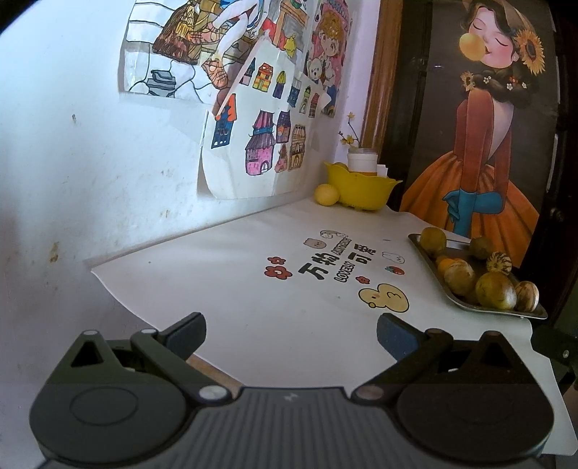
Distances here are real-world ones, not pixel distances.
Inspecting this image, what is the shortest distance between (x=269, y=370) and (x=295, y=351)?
29mm

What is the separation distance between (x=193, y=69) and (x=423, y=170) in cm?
90.5

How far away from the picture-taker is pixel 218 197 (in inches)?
13.86

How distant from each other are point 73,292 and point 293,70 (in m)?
0.480

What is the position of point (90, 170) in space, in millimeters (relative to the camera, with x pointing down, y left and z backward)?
(-74, 185, -189)

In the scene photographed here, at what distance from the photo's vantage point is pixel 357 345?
0.680 ft

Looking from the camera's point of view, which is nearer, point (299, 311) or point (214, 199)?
point (299, 311)

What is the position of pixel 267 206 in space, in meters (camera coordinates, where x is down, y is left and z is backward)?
(-0.087, 0.045, -0.527)

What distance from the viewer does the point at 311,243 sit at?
406 mm

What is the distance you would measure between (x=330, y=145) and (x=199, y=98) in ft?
1.712

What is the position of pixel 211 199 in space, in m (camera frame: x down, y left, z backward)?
(-0.073, 0.113, -0.371)

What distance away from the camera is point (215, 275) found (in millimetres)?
267

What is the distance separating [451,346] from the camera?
81mm

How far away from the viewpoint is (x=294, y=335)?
20.8 centimetres

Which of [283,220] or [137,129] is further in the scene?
[283,220]

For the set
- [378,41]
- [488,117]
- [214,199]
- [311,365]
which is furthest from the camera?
[488,117]

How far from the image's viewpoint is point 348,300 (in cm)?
27.2

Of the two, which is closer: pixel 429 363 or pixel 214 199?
pixel 429 363

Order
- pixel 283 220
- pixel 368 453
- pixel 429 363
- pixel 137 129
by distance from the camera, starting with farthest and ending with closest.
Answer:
1. pixel 283 220
2. pixel 137 129
3. pixel 429 363
4. pixel 368 453

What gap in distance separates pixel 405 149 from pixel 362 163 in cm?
39.4

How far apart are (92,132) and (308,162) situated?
523mm

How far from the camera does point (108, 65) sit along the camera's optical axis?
0.155 meters

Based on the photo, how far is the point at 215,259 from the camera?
29.6 centimetres
